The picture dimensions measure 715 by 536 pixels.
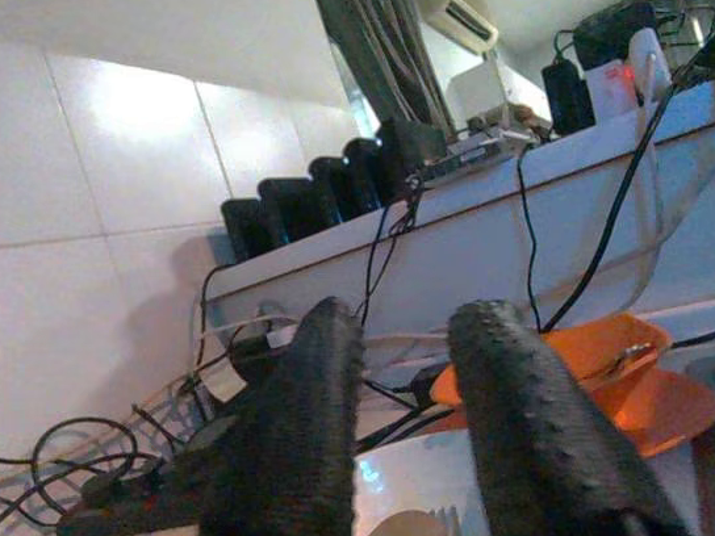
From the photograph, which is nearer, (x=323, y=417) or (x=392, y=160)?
(x=323, y=417)

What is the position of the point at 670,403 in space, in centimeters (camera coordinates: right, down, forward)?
(23.5, 10.2, 38.8)

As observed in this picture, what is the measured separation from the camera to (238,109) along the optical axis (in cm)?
105.4

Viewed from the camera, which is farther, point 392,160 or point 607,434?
point 392,160

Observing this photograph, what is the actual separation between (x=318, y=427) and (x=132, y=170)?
83.4cm

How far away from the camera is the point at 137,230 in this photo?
79.1 cm

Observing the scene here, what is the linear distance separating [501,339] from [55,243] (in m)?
0.736

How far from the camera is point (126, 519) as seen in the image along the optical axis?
49.7 cm

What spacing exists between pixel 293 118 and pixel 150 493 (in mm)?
896

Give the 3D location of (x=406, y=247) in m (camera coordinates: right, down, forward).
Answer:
(0.060, -0.025, 0.653)

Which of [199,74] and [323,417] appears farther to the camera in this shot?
[199,74]

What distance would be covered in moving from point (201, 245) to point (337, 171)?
274mm

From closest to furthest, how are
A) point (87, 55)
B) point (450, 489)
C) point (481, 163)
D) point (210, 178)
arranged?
point (450, 489) → point (481, 163) → point (87, 55) → point (210, 178)

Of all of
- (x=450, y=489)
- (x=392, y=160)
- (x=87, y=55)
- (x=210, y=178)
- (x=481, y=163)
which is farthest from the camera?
(x=210, y=178)

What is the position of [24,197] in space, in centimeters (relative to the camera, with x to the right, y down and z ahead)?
(-42.2, -8.9, 67.3)

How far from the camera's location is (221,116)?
1.009 m

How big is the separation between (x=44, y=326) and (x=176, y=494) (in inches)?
11.89

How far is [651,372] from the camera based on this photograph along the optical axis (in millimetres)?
436

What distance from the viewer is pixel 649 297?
1.730ft

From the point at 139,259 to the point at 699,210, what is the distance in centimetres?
70.6

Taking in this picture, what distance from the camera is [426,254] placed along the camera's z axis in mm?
638

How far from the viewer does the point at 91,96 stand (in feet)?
2.601

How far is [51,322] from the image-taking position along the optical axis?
0.656 m
